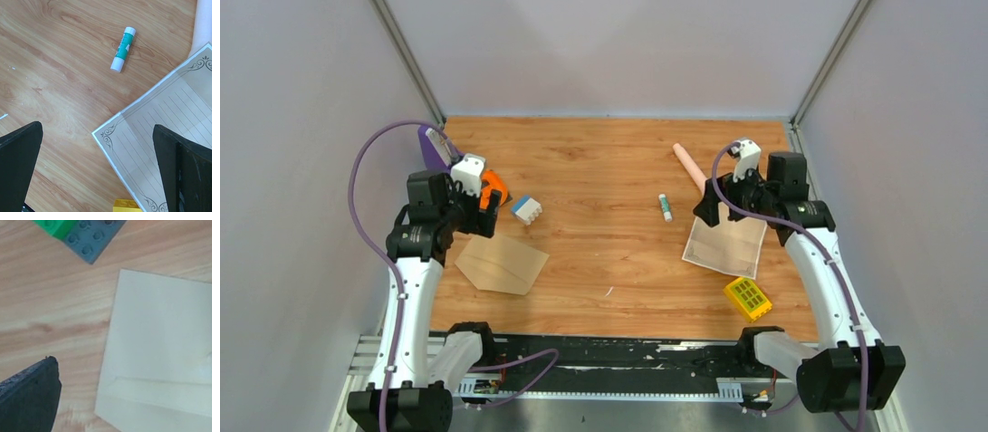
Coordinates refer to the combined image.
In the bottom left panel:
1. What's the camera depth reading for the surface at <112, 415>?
371 millimeters.
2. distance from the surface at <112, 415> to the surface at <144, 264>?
135 millimeters.
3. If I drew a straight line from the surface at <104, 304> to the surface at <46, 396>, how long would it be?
240 millimeters.
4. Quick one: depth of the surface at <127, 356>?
368 millimeters.
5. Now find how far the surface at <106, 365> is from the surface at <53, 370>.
226 millimeters.
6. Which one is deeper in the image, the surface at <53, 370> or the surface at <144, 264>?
The surface at <144, 264>.
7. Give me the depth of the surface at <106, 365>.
374 millimeters.
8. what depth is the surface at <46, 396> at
141 millimeters.
